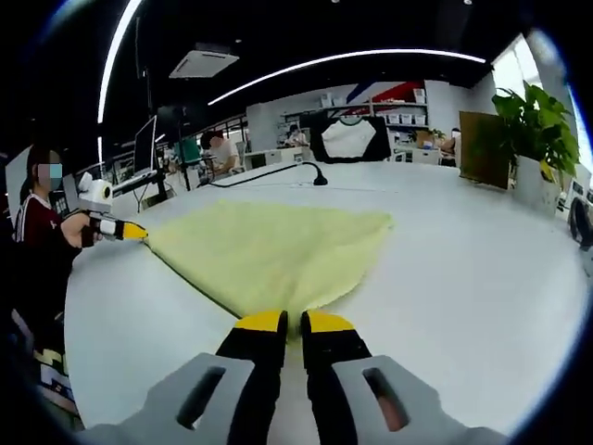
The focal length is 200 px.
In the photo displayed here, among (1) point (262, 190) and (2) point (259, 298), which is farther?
(1) point (262, 190)

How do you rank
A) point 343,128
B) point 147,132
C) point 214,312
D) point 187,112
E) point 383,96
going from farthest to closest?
1. point 383,96
2. point 187,112
3. point 343,128
4. point 147,132
5. point 214,312

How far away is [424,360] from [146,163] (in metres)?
0.987

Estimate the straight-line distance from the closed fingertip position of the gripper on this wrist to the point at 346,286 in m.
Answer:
0.037

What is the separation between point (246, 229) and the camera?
278 millimetres

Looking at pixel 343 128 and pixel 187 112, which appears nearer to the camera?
pixel 343 128

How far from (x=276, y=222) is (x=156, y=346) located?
0.229 meters

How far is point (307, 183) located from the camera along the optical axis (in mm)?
540

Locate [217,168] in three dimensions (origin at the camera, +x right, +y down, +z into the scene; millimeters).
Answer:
(-956, -666, 2236)

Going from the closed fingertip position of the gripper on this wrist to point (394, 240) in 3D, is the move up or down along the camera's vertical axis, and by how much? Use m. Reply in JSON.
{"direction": "up", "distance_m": 0.033}

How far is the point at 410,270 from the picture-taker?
0.158 meters

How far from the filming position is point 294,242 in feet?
0.742

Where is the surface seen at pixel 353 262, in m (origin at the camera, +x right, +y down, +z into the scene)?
(0.055, 0.038, 0.175)

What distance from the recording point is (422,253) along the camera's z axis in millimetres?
177

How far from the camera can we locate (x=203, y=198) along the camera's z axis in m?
0.536

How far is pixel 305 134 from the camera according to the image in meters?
3.871

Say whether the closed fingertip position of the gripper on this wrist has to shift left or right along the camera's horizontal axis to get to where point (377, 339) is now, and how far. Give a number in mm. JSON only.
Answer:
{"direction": "right", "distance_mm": 42}

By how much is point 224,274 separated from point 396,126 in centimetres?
500.3

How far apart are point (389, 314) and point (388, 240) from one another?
112 mm

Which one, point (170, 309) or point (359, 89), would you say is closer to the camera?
point (170, 309)

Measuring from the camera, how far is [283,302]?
13.1 centimetres

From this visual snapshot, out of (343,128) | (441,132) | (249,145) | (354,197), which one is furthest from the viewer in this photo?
(249,145)

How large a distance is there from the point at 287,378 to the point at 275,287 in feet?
0.249

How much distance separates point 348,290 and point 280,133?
21.261 ft

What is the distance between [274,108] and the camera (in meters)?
5.641

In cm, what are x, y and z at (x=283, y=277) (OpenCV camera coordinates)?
(-0.9, 4.8, 16.3)

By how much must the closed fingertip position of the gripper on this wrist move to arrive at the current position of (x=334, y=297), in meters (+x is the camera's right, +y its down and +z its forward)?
(0.019, 0.001, 0.009)
